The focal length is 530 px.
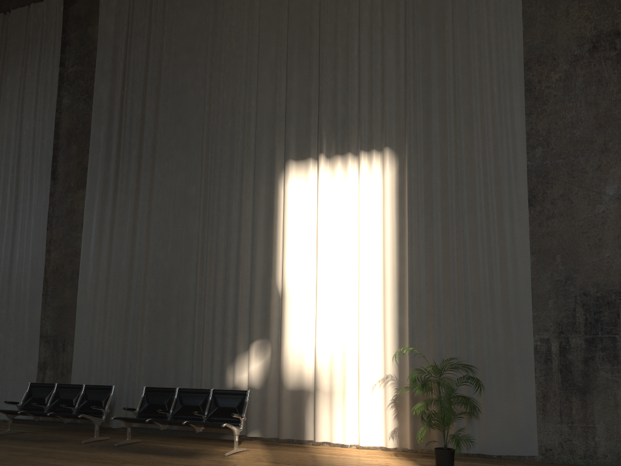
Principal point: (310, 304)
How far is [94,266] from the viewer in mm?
9733

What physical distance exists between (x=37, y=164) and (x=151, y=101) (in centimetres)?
286

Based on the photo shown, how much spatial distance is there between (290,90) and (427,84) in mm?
2202

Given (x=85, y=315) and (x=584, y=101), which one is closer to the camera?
(x=584, y=101)

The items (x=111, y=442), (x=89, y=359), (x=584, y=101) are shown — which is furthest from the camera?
(x=89, y=359)

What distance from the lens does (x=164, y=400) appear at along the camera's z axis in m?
7.97

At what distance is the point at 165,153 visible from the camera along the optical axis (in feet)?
31.0

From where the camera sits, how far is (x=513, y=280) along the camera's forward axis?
7092 mm

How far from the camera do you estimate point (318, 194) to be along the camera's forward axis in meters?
8.22

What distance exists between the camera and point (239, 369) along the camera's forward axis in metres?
8.42

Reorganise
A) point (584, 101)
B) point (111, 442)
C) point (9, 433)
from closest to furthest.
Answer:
point (584, 101), point (111, 442), point (9, 433)

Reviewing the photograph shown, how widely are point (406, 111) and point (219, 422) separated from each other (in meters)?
5.25

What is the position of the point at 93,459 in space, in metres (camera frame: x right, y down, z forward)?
(-2.65, 1.88, 6.50)

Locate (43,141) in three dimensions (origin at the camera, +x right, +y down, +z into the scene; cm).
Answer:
(-534, -328, 1065)

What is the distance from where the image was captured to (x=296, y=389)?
8054 mm

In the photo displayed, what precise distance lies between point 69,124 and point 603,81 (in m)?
9.44

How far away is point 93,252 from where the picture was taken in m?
9.76

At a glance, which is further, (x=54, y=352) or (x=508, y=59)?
(x=54, y=352)

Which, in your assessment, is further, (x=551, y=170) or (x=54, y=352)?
(x=54, y=352)

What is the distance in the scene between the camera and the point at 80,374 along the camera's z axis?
9.63m

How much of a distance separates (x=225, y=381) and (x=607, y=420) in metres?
5.38

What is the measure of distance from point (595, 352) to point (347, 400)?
332 cm

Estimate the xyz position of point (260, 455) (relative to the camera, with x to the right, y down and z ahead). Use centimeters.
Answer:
(-66, 198, 704)
